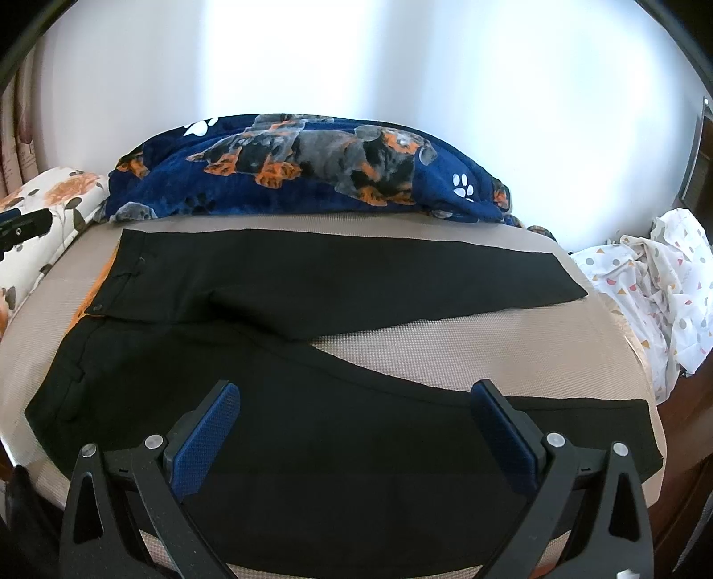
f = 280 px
How far from the camera would you say the point at (x=300, y=241) is, in centimeters?
Answer: Depth: 37.4cm.
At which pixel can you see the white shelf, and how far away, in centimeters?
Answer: I don't see a white shelf.
Where in the image do you see a beige bed, and how far from the camera (in centimeters)?
Answer: (x=468, y=352), 29.3cm
Find the navy dog-print blanket and give the pixel.
Answer: (x=312, y=169)
